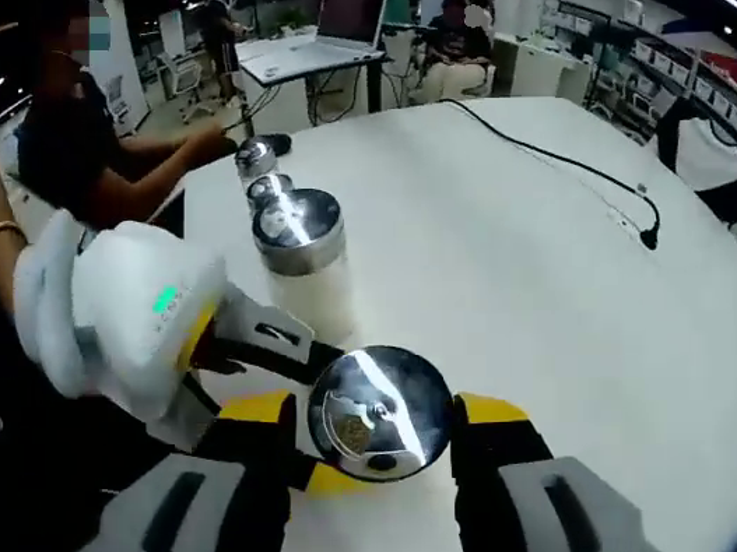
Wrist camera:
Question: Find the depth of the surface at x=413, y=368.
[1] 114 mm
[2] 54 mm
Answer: 1

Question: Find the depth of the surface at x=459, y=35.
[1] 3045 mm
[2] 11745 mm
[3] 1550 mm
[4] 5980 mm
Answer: 3

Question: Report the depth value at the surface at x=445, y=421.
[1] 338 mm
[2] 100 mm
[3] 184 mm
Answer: 2

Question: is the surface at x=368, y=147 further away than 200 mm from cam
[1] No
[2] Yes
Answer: 2

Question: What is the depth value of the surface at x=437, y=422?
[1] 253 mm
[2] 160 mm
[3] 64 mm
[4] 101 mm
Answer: 4

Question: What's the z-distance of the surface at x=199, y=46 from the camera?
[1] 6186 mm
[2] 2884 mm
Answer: 2

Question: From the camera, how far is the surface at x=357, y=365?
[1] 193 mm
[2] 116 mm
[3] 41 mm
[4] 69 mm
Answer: 2

